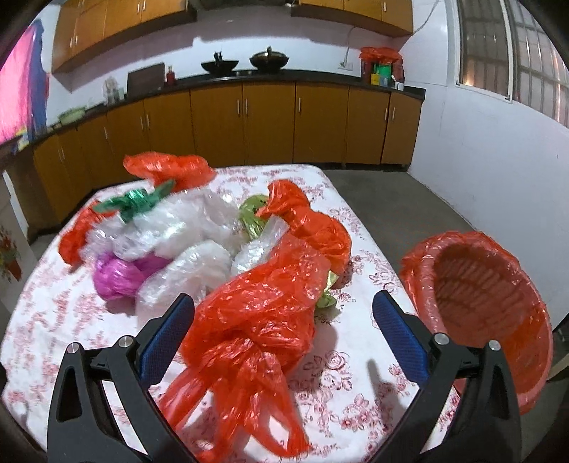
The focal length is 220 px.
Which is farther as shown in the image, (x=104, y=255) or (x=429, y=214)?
(x=429, y=214)

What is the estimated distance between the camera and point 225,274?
0.175 metres

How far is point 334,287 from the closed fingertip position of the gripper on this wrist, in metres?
0.091

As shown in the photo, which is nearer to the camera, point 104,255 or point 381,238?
point 104,255

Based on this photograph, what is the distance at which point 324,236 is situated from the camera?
0.648 feet

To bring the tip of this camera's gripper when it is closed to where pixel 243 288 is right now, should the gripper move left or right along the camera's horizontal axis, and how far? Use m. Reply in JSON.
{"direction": "left", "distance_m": 0.023}

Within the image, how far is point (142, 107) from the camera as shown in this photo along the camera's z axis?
117.8 centimetres

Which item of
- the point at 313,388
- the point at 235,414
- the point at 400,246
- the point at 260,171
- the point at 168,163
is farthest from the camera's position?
the point at 400,246

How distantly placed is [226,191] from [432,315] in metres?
0.346

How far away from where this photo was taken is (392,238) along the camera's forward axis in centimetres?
108.1

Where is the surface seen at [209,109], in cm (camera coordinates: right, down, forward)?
(-52.5, -86.4, 131.7)

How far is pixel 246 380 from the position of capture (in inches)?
3.87

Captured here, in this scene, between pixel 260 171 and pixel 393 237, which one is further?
pixel 393 237

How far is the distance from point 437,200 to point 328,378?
6.026ft

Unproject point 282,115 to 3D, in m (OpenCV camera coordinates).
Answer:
(-0.008, -0.837, 1.439)

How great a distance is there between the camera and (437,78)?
1149 mm

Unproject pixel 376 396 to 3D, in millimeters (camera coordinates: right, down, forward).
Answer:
(67, 120, 116)

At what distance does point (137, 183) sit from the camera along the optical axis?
1.361 ft

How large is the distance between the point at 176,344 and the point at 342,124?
176.5cm

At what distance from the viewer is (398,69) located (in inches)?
57.88

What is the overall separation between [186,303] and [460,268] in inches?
15.18

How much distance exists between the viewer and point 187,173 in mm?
212

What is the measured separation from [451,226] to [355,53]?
1842 mm

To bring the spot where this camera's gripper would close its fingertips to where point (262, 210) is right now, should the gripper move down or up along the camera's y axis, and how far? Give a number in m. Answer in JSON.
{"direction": "up", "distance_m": 0.056}

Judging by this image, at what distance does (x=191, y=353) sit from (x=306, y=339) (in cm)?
6.6

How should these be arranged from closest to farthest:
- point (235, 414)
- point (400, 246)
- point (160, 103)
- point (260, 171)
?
point (235, 414) → point (260, 171) → point (400, 246) → point (160, 103)

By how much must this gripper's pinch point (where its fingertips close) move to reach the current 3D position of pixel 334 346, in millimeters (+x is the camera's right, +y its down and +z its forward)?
(39, 55, 25)
